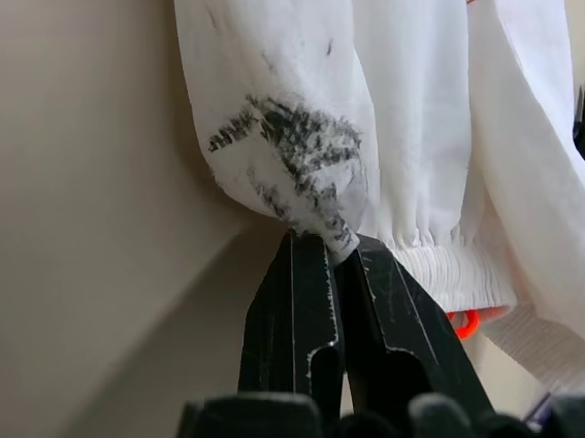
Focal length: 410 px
Prompt: Compute the depth of the surface at (47, 65) in camera coordinates.
Response: 6.6 cm.

Prompt: What's the depth of the surface at (329, 168) in this frame?
Response: 6.9 cm.

Prompt: So how far away from us is the surface at (491, 236) in this picture?
Response: 14.0 cm.

